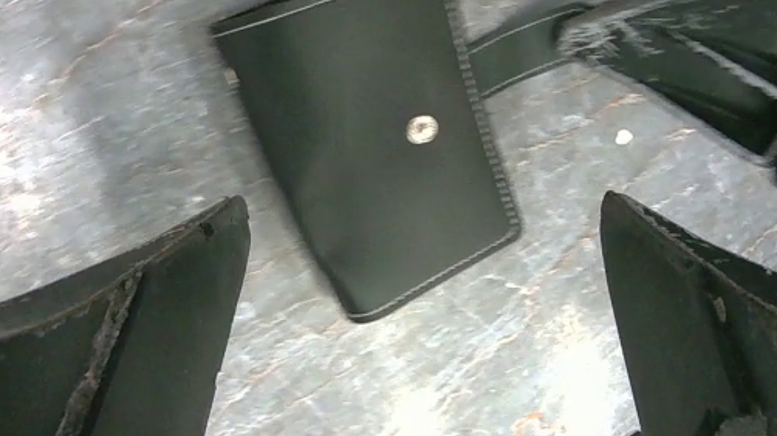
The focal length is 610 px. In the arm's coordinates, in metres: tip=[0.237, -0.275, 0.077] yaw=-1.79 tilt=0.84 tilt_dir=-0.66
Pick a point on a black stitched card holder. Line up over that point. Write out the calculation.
Black stitched card holder: pixel (358, 91)
Where the gripper would land: (361, 181)
Error right in the picture ≈ -0.001 m
Error up in the picture ≈ 0.027 m
Picture right, in the arm's axes = (cos(yaw), sin(yaw)) = (cos(-1.79), sin(-1.79)) = (-0.217, -0.976)
Picture up, in the arm's axes = (-sin(yaw), cos(yaw)) = (0.976, -0.217)
Move = error right * picture right + error up * picture up = -0.001 * (-0.217, -0.976) + 0.027 * (0.976, -0.217) = (0.027, -0.005) m
Goal = tip + move = (0.237, -0.275) + (0.027, -0.005) = (0.264, -0.280) m
Distance to move = sqrt(0.027^2 + (-0.005)^2) = 0.027 m
Lined up to begin with (within 0.02 m)? 0.027 >= 0.02, so no
